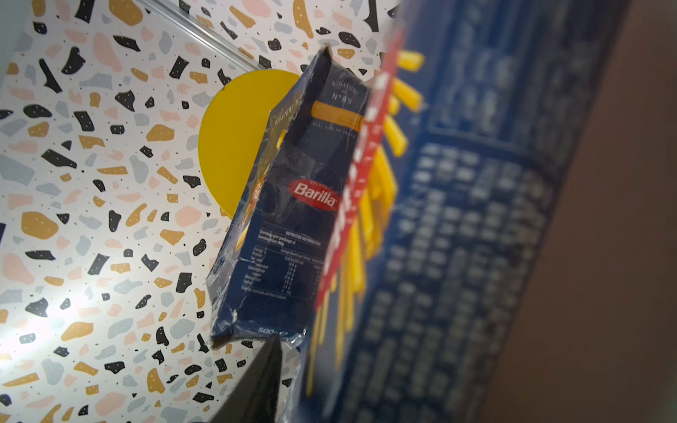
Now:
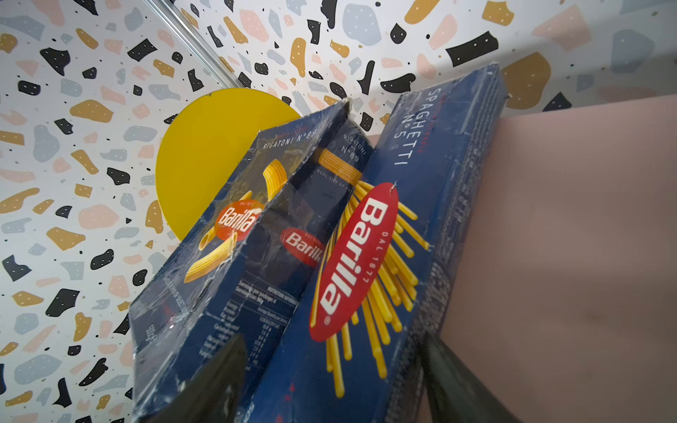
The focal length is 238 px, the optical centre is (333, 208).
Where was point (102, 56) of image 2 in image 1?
[153, 85]
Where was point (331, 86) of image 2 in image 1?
[340, 37]
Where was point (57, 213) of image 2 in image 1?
[162, 218]
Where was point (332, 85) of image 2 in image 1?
[341, 35]
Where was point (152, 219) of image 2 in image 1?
[224, 209]
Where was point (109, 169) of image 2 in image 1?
[184, 177]
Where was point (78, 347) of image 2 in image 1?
[202, 312]
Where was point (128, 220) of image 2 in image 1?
[208, 214]
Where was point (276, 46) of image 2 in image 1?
[279, 16]
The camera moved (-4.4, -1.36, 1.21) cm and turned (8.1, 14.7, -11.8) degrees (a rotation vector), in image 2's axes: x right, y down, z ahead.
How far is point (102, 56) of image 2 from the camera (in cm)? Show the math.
Match in image 1: (153, 85)
Lens distortion: small, but non-square pixels can throw off triangulation
Depth by eye ≈ 48.3 cm
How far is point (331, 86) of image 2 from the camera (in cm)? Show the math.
Match in image 1: (340, 37)
Lens distortion: small, but non-square pixels can throw off triangulation
Depth by eye ≈ 45.3 cm
